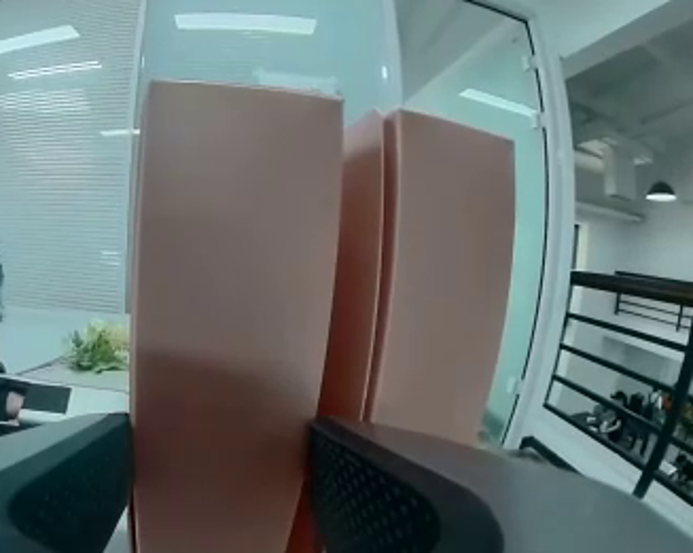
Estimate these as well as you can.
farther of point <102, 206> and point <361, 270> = Point <102, 206>.
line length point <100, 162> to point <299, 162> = 138.3cm.
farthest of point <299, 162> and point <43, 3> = Point <43, 3>.
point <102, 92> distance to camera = 94.1cm.
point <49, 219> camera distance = 93.0cm.
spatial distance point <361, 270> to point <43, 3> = 201.3cm.
